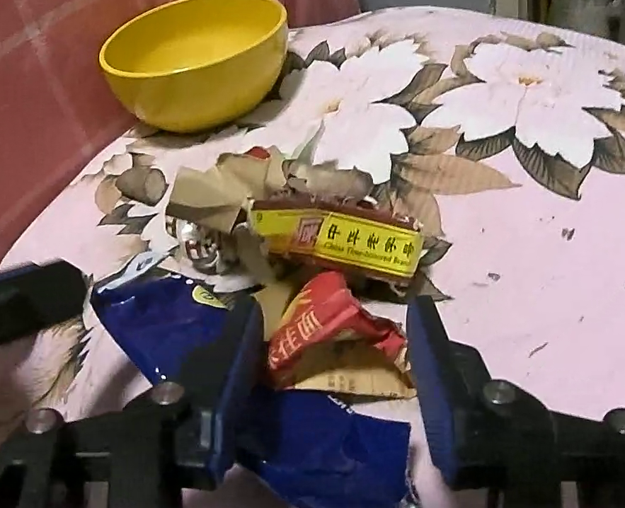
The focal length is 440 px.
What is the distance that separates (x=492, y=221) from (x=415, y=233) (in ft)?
0.156

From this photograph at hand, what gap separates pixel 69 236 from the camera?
22.2cm

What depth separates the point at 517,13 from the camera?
0.513 metres

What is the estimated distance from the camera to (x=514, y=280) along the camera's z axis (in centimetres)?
14.7

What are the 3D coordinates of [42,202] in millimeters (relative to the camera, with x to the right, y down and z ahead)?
(-201, -32, 276)

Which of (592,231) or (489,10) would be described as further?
(489,10)

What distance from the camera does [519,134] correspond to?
18.6cm

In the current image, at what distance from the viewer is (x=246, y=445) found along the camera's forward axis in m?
0.099

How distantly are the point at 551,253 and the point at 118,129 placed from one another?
313 millimetres

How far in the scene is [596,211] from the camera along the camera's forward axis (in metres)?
0.148

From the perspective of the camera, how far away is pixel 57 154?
0.899ft

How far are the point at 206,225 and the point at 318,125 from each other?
0.445ft

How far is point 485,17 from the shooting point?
0.271 m

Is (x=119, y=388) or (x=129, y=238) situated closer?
(x=119, y=388)

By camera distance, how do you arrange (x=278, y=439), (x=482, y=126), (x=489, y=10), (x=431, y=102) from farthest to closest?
(x=489, y=10) → (x=431, y=102) → (x=482, y=126) → (x=278, y=439)

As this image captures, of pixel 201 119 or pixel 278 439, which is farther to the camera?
pixel 201 119

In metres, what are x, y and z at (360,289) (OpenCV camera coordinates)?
(0.018, 0.013, 0.160)

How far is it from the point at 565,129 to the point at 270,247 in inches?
5.91

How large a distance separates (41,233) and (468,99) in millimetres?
267

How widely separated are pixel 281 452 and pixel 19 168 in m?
0.271

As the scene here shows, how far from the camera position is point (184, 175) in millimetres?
135

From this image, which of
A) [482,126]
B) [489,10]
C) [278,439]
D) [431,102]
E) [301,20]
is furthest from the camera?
[489,10]

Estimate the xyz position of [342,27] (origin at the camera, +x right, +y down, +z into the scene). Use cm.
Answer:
(2.4, -18.2, 31.6)
